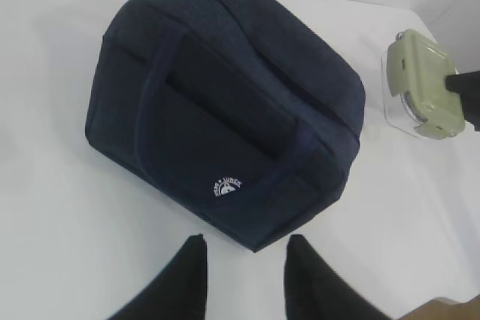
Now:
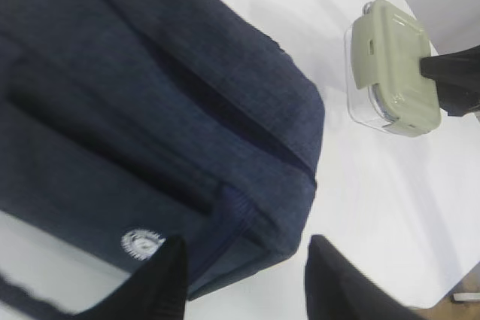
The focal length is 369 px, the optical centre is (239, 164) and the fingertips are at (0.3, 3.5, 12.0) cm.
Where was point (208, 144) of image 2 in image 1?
[286, 99]
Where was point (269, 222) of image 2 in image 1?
[328, 150]
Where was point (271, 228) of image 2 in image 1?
[329, 154]
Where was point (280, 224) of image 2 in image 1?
[335, 152]
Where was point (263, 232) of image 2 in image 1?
[323, 159]
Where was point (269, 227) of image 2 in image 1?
[328, 153]
